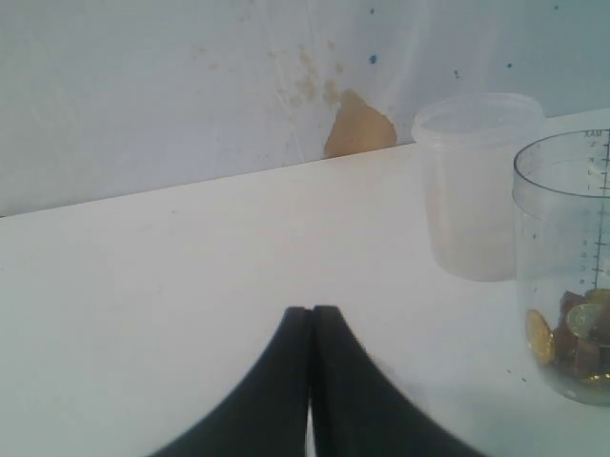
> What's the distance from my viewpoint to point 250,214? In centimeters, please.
59.5 centimeters.
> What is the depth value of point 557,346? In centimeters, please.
28.2 centimeters.
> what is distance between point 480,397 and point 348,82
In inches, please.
17.6 inches.
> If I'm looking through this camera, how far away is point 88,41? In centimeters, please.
59.7 centimeters.
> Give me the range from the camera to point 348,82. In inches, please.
25.2 inches.
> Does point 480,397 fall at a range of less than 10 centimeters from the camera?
No.
